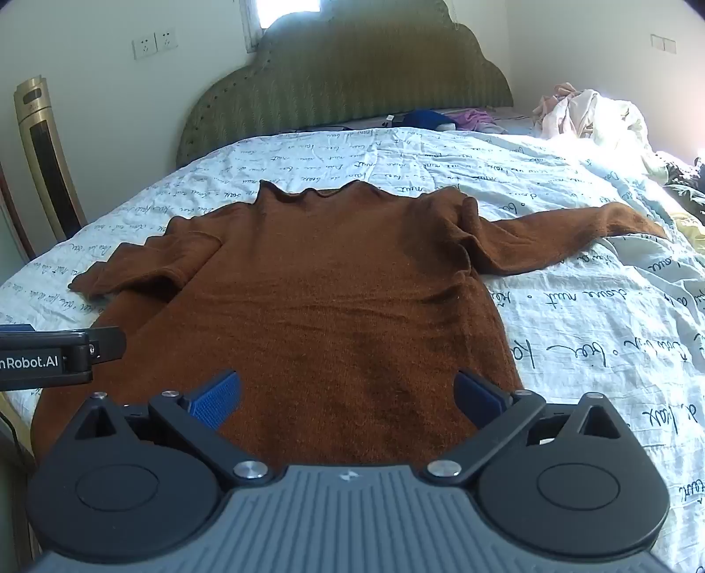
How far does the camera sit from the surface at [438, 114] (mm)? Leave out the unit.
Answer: 1076
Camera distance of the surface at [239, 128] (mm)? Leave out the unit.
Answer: 1092
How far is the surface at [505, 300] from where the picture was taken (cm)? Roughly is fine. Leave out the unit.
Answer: 25
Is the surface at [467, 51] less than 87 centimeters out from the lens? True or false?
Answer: False.
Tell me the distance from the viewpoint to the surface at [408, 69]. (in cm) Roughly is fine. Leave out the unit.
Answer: 133
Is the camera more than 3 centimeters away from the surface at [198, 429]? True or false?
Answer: True.
